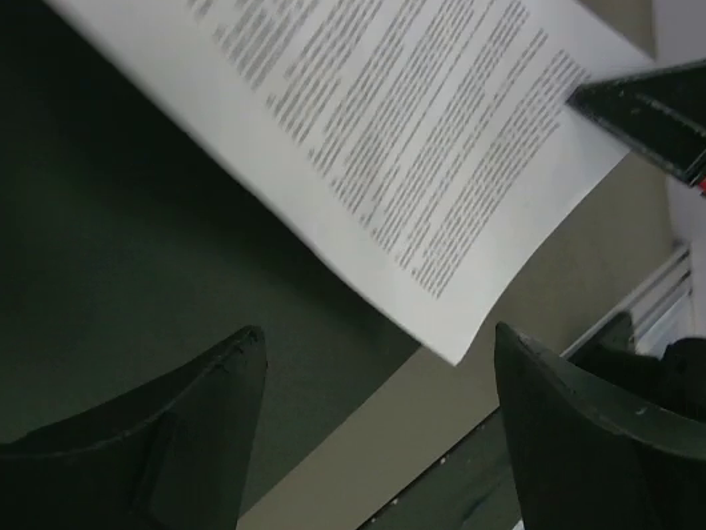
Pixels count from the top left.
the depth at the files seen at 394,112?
27.1 cm
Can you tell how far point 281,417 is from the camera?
31.4 cm
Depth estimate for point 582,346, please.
55.6 cm
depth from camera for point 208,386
10.3 cm
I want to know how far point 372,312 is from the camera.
35.8 cm
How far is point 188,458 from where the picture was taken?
9.3 cm
